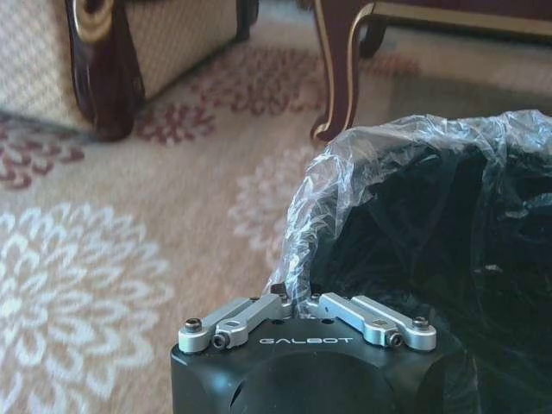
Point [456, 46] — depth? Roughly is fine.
1493 millimeters

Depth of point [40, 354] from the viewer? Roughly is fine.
447 millimeters

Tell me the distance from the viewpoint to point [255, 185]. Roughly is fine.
723 millimeters

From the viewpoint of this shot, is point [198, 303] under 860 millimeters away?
Yes

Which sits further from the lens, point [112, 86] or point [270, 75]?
Point [270, 75]

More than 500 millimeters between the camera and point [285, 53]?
Yes

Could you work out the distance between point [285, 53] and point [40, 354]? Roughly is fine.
1232 millimeters

